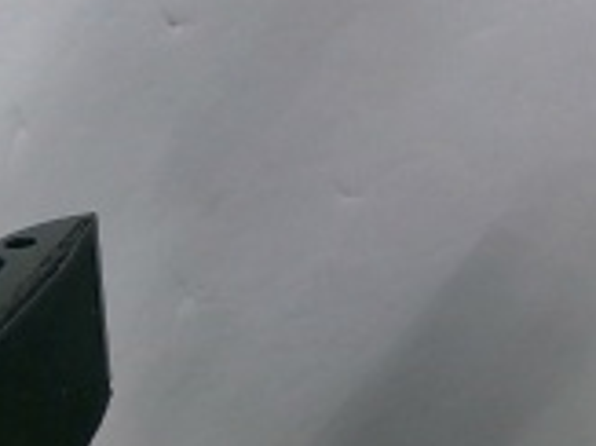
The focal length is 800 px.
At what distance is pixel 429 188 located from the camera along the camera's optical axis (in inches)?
5.75

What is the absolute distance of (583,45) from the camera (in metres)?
0.14

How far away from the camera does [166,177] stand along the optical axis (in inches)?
6.07

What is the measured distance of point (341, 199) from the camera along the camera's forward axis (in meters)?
0.15

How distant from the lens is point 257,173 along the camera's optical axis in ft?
0.50

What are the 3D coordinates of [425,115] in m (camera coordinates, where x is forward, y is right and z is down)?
(0.144, 0.023, -0.020)

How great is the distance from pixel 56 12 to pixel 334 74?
5.5 centimetres

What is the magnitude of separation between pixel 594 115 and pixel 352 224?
0.05m

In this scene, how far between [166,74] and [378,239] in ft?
0.17

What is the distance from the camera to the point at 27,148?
158 mm

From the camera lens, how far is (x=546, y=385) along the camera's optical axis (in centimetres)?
14.8

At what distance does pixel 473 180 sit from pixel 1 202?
0.09 metres

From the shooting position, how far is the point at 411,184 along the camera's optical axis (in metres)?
0.15

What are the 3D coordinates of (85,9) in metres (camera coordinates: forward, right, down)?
(0.151, -0.040, -0.041)

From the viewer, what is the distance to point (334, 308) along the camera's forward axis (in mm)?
153

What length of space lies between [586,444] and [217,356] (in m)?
0.07

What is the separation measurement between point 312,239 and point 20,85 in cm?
6.5

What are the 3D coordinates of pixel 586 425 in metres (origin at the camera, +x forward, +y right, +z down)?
(0.148, 0.054, 0.038)
